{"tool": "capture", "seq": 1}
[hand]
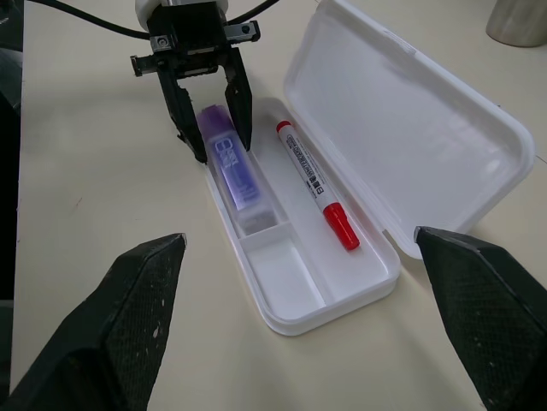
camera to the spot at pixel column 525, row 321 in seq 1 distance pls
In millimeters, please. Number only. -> 59
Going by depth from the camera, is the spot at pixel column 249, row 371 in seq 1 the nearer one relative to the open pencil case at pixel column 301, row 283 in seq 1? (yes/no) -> yes
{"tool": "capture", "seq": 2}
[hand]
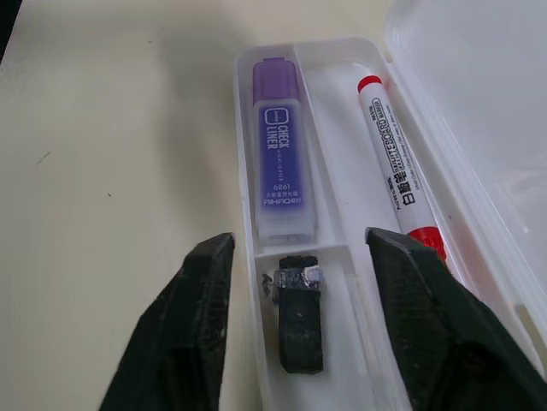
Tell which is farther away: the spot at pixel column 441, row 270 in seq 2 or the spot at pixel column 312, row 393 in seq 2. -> spot at pixel column 312, row 393 in seq 2
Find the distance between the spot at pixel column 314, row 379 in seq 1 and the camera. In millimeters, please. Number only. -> 177
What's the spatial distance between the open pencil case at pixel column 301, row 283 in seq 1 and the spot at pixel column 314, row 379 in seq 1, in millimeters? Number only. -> 54
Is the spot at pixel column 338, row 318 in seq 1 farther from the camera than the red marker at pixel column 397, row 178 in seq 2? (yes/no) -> yes
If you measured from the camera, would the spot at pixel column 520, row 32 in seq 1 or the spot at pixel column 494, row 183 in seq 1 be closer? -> spot at pixel column 494, row 183 in seq 1
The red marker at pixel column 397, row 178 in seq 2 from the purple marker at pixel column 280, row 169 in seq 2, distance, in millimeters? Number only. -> 51
